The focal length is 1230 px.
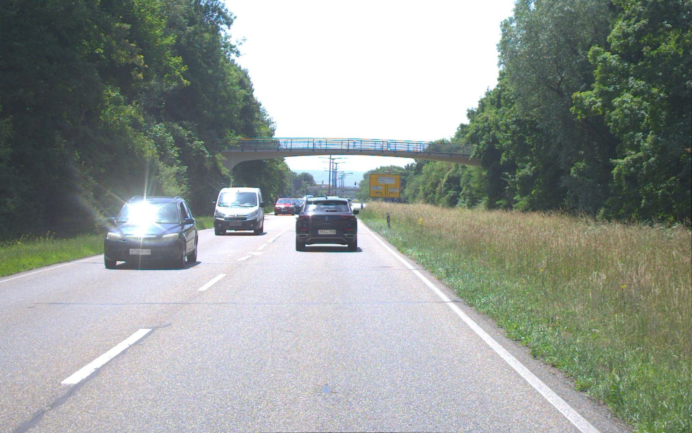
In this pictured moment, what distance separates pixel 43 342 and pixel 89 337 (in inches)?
23.2

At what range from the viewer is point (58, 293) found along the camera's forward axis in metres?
19.4

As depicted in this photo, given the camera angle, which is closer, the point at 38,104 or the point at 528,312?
the point at 528,312

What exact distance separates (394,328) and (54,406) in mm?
6268

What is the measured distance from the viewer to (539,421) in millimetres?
8509

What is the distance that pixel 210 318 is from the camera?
51.1 ft

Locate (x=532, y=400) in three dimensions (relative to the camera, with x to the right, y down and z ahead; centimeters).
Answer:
(144, 142, 939)

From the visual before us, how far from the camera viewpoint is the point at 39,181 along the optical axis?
143 feet

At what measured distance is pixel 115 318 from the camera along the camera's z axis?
15516mm

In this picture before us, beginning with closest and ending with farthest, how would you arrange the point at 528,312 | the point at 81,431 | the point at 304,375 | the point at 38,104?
the point at 81,431, the point at 304,375, the point at 528,312, the point at 38,104

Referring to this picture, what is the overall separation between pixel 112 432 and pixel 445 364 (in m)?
4.10

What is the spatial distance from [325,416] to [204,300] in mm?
9562

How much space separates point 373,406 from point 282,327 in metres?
5.61

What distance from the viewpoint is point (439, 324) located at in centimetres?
1496

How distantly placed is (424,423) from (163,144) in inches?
2369

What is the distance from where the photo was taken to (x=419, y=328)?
573 inches

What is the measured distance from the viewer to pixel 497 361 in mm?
11629

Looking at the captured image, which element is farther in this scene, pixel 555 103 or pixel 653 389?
pixel 555 103

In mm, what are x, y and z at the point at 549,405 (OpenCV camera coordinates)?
(1529, 1430, 9192)

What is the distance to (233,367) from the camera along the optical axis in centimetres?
1117

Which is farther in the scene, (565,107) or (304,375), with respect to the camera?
(565,107)

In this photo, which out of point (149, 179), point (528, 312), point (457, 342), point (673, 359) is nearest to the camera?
point (673, 359)

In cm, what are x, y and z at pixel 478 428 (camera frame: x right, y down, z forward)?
(90, 144, 829)
